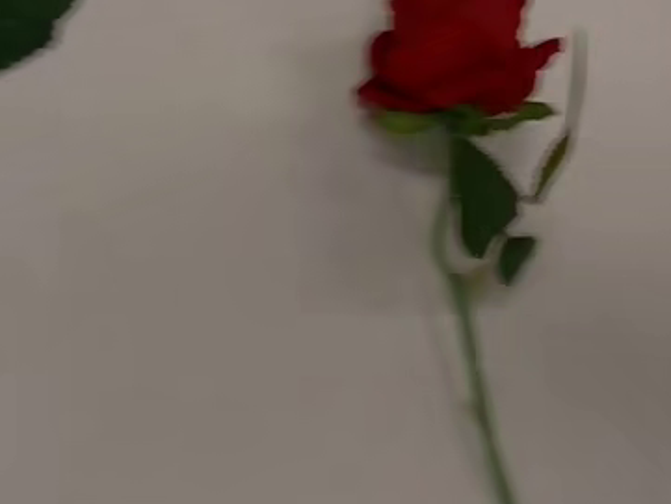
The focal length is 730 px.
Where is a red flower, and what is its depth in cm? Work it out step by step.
Location: (443, 36)
Edges: (391, 29), (536, 76)
Size in pixels = √((536 - 391)² + (76 - 29)²) = 152 px
Physical size ≈ 6.9 cm
Depth = focal length · physical size / size in pixels = 730 · 6.9 / 152 = 33.1 cm
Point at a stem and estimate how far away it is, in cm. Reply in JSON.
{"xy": [460, 291], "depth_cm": 35.2}
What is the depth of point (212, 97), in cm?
32.2
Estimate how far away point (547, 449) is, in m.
0.351
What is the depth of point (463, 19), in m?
0.316
